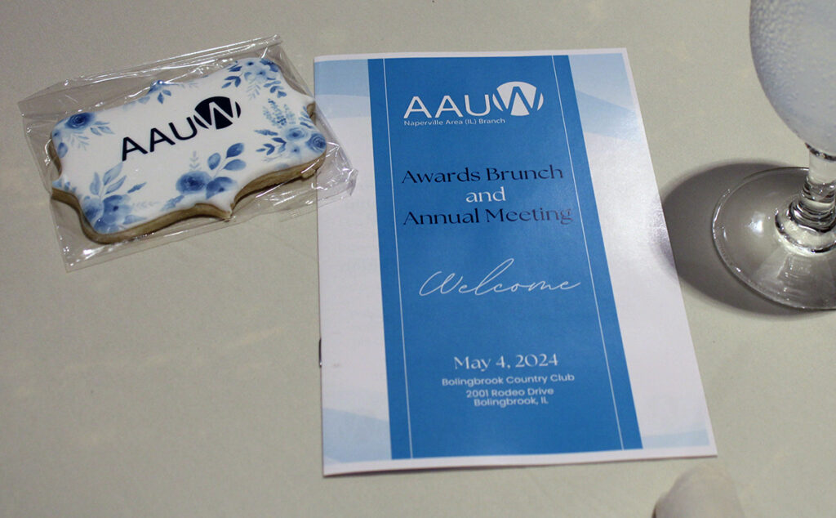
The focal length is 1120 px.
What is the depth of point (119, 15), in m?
0.557
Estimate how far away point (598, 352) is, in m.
0.463
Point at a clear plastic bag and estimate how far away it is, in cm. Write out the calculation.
Position in the image: (136, 89)
Opposite edges: (28, 144), (344, 154)
Apparent span = √((344 − 28)² + (154 − 144)²) = 316 px
Physical span ≈ 14.5 cm
Distance from the camera = focal length × physical span / apparent span = 1120 × 14.5 / 316 = 51.4 cm
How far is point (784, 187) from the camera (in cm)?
50.5
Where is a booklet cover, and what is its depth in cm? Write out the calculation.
Position in the image: (499, 268)
Opposite edges: (442, 57), (549, 462)
Apparent span = √((549 − 442)² + (462 − 57)²) = 419 px
Physical span ≈ 18.0 cm
Distance from the camera = focal length × physical span / apparent span = 1120 × 18.0 / 419 = 48.1 cm
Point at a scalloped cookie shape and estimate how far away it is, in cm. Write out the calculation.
Position in the image: (183, 150)
Opposite edges: (53, 191), (311, 110)
Apparent span = √((311 − 53)² + (191 − 110)²) = 270 px
Physical span ≈ 12.0 cm
Distance from the camera = focal length × physical span / apparent span = 1120 × 12.0 / 270 = 49.8 cm
